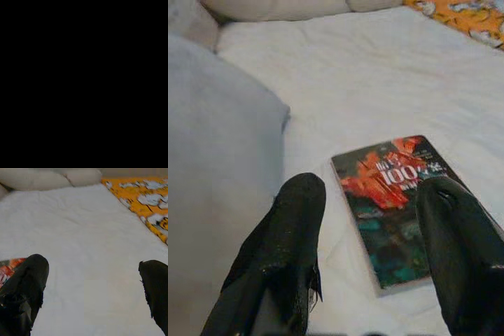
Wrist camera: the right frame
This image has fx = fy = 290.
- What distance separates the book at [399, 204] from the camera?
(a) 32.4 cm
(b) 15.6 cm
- (a)
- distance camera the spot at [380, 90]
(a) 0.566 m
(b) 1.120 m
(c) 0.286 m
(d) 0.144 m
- (a)
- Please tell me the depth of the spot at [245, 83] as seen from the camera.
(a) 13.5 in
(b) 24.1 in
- (a)
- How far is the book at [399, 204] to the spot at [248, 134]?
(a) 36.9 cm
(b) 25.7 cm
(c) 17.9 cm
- (c)
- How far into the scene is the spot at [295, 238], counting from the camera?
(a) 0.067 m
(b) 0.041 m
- (a)
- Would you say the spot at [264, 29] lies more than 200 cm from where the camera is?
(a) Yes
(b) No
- (b)
